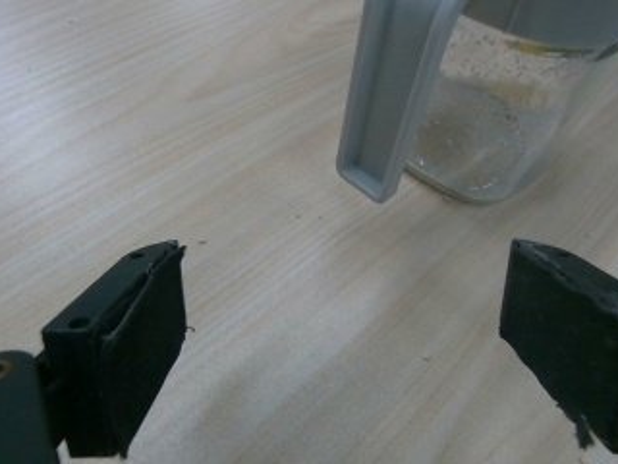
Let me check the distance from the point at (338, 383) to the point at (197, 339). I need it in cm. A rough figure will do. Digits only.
4
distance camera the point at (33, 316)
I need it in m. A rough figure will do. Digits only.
0.13
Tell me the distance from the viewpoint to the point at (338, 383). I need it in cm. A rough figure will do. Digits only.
12
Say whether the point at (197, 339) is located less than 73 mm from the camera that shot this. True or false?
False
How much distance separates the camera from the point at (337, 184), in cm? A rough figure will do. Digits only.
16
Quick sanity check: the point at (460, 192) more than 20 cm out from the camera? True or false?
False
